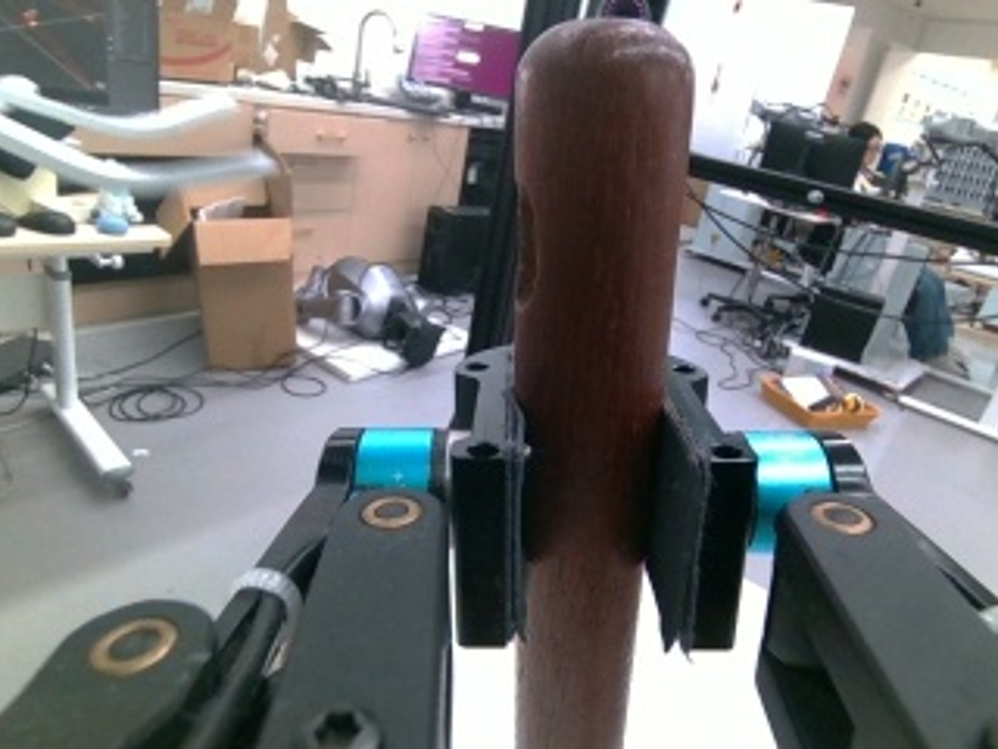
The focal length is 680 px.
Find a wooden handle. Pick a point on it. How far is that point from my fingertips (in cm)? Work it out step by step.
Where the fingertips would meet: pixel (566, 419), depth ≈ 11.4 cm
Wooden handle: pixel (603, 123), depth ≈ 7.7 cm
Forward = object depth - fingertip depth = 7.7 - 11.4 = -3.7 cm
Right of the fingertips ≈ 0.1 cm
Down from the fingertips ≈ -3.6 cm
Straight-line distance = √(forward² + right² + down²) = √((-3.7)² + 0.1² + (-3.6)²) = 5.2 cm
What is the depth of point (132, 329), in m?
2.411
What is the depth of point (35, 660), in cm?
115.5
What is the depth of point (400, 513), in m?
0.072
